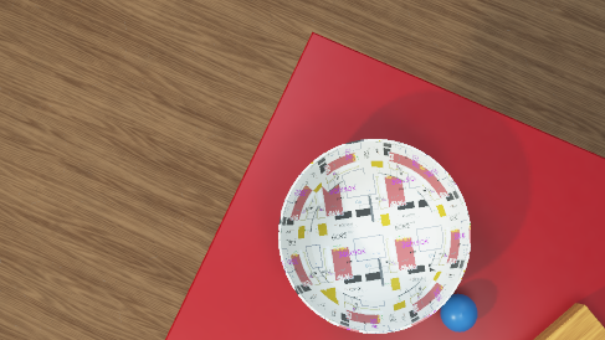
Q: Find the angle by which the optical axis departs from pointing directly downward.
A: 8 deg
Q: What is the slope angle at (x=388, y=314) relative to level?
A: 65 deg
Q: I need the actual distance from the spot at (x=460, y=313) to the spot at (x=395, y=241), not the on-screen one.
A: 0.10 meters
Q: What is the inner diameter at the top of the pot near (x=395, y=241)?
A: 0.17 meters
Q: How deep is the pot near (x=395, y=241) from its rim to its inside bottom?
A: 0.07 meters
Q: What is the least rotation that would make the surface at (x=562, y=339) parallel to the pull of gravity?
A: 90 deg
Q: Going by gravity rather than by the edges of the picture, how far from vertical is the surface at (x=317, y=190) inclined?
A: 31 deg
